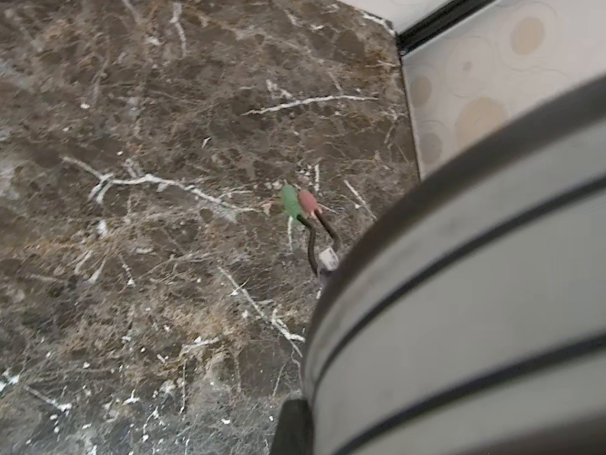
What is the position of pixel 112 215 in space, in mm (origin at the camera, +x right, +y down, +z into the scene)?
(-195, -14, 483)

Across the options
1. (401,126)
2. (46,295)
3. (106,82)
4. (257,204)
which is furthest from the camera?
(401,126)

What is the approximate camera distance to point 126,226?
490 mm

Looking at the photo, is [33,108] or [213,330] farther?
[213,330]

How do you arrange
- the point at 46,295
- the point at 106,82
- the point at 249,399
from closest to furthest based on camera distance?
the point at 46,295, the point at 106,82, the point at 249,399

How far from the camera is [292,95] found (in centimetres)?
65.2

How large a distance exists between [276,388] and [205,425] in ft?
0.300

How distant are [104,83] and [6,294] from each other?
0.218m

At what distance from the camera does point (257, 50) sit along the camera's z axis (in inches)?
24.70

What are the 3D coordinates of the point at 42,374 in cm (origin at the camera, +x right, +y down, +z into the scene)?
(-22.8, 11.7, 43.3)

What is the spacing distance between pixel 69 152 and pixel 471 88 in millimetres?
649

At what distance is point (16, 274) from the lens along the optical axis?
0.429m

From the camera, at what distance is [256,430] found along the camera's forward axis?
547 mm

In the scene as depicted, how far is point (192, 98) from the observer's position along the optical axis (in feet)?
1.824

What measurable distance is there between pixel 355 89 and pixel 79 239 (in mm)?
465

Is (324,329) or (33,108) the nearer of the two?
(324,329)

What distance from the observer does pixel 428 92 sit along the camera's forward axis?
34.01 inches

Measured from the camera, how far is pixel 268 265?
0.587 metres

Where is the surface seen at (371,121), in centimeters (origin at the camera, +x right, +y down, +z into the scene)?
(11.4, -16.7, 74.6)

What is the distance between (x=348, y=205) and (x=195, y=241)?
9.68 inches

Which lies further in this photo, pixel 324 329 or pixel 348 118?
pixel 348 118

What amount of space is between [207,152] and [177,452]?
11.77 inches

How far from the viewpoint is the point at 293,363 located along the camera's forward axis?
1.929 feet
